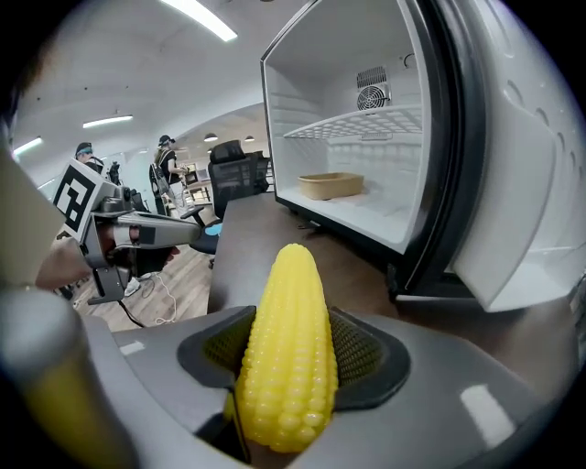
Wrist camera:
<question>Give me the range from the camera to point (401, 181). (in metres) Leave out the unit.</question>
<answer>0.276</answer>
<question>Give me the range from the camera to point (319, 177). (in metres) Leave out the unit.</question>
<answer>0.396</answer>
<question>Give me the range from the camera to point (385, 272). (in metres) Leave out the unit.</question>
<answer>0.187</answer>
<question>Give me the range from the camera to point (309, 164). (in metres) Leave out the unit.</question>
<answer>0.436</answer>
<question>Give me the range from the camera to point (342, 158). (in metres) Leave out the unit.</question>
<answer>0.407</answer>
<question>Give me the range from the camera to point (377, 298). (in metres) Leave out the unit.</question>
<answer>0.155</answer>
